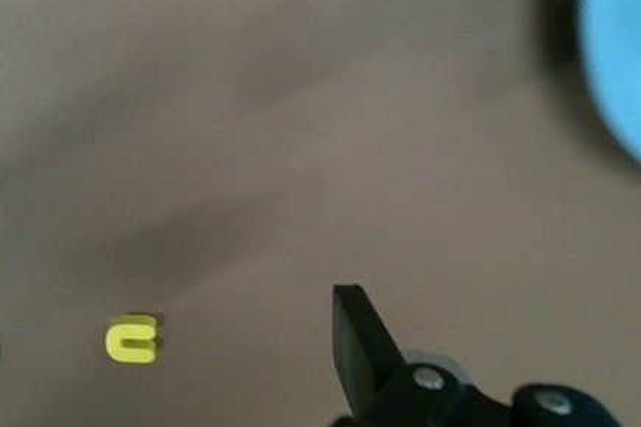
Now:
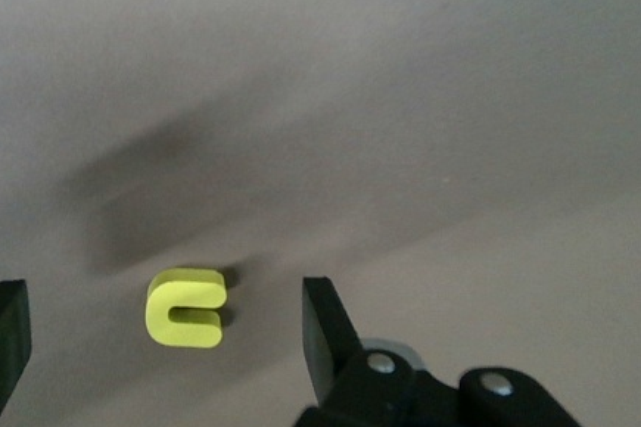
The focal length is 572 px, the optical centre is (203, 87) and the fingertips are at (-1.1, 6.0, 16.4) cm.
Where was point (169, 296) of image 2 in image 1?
[121, 333]
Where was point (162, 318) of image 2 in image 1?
[116, 344]
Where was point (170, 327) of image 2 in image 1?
[121, 350]
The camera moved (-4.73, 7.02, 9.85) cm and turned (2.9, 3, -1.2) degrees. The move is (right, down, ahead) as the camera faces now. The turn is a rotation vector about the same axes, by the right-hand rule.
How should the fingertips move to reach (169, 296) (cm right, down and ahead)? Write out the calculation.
In image 1: (121, 333)
Lens distortion: small
Without the rotation = (121, 333) rotated by (-2.9, -3, 1.2) degrees = (82, 368)
Parallax in x = 82 − 169 = -87 px
Pixels from centre = 82 − 203 = -121 px
Depth = (focal length × move right − pixels from centre × move ahead) ÷ parallax = (572 × (-4.73) − (-121) × 9.85) ÷ (-87) = (-2705.56 − (-1191.85)) ÷ (-87) = -1513.71 ÷ (-87) = 17.4 cm
Right of the camera = (x − centre x) × depth ÷ focal length = (169 − 203) × 17.4 ÷ 572 = -1.0 cm
Down from the camera = (y − centre y) × depth ÷ focal length = (296 − 87) × 17.4 ÷ 572 = 6.4 cm
From the fingertips = (right, down, depth) − fingertips = (-1.0, 6.4, 17.4) − (-1.1, 6.0, 16.4) = (0.1, 0.4, 1.0) cm
Between the fingers? maybe
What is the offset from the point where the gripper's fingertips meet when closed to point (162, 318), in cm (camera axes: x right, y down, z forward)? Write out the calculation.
In image 1: (116, 344)
Lens distortion: small
Without the rotation = (116, 344) rotated by (-2.9, -3, 1.2) degrees = (77, 380)
Parallax in x = 77 − 162 = -85 px
Pixels from centre = 77 − 203 = -126 px
Depth = (focal length × move right − pixels from centre × move ahead) ÷ parallax = (572 × (-4.73) − (-126) × 9.85) ÷ (-85) = (-2705.56 − (-1241.1)) ÷ (-85) = -1464.46 ÷ (-85) = 17.2 cm
Right of the camera = (x − centre x) × depth ÷ focal length = (162 − 203) × 17.2 ÷ 572 = -1.2 cm
Down from the camera = (y − centre y) × depth ÷ focal length = (318 − 87) × 17.2 ÷ 572 = 6.9 cm
From the fingertips = (right, down, depth) − fingertips = (-1.2, 6.9, 17.2) − (-1.1, 6.0, 16.4) = (-0.1, 0.9, 0.8) cm
Between the fingers? maybe
